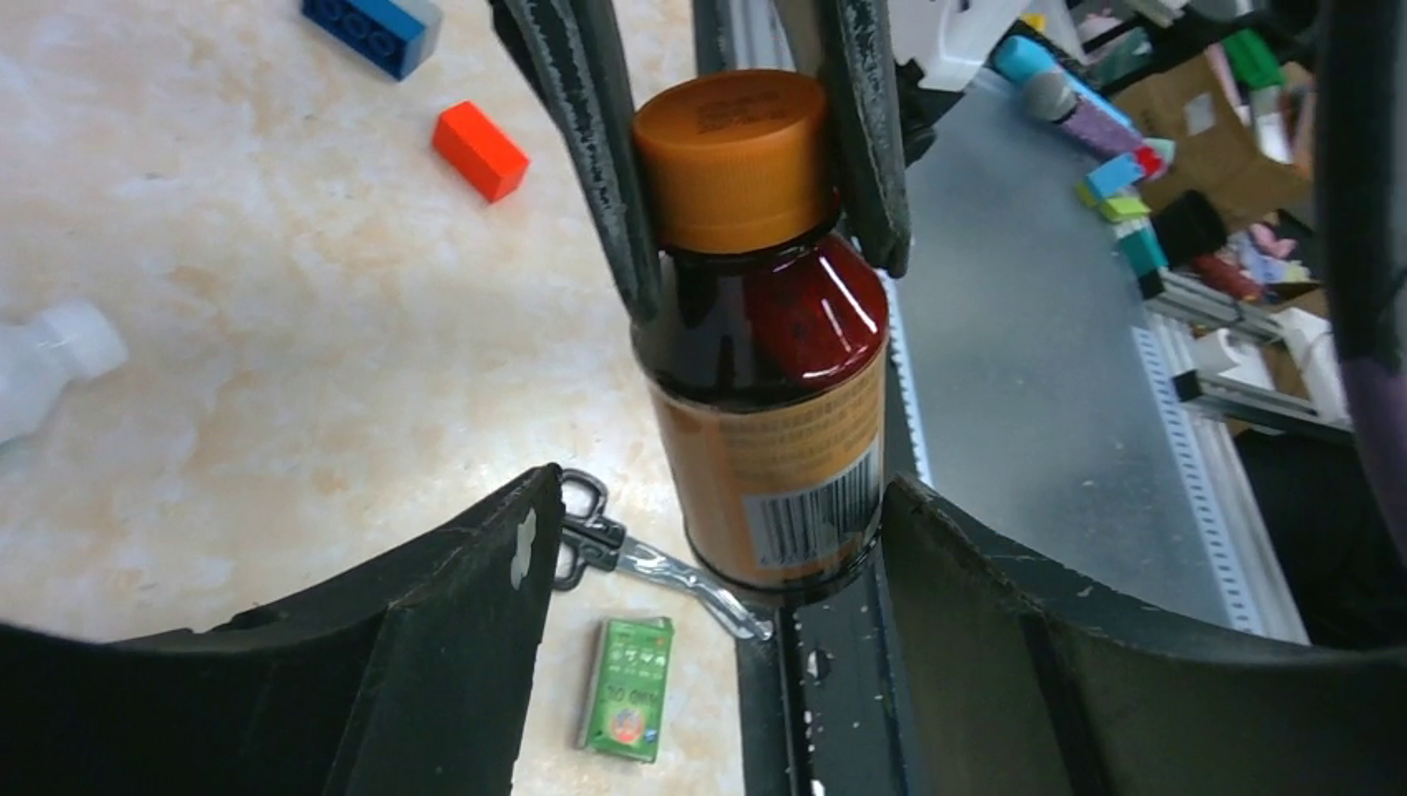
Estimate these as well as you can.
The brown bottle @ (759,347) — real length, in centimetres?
9.3 centimetres.

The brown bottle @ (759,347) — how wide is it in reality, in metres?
0.040 metres.

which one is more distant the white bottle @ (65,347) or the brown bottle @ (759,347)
The white bottle.

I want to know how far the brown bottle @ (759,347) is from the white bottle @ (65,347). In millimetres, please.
294 millimetres.

